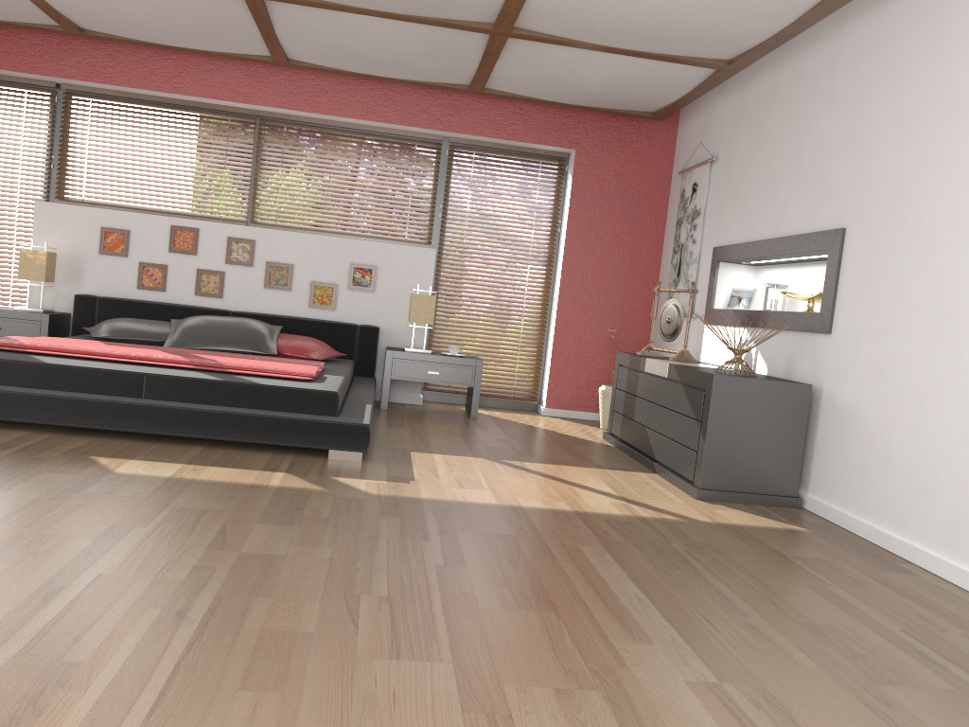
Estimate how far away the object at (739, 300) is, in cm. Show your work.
Edges: (726, 308), (755, 289)
True size: about 22.3 cm
Size in the image = sqrt((755 - 726)^2 + (308 - 289)^2) = 35 px
Focal length: about 840 px
Distance from the camera = focal length * true size / size in the image = 840 * 22.3 / 35 = 535.2 cm
